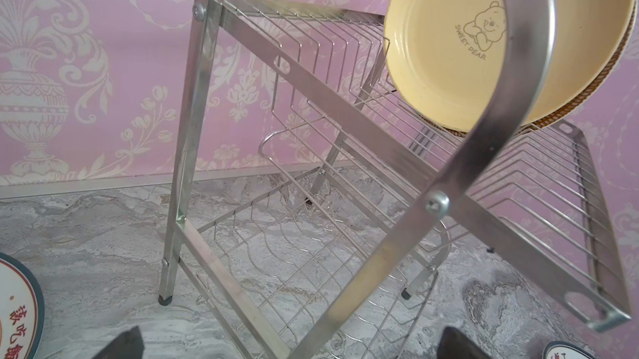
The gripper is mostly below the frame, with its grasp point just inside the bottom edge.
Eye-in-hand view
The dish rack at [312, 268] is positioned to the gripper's right.
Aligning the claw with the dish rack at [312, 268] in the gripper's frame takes 3.7 cm to the right and 26.8 cm down.
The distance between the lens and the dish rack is 49.5 cm.
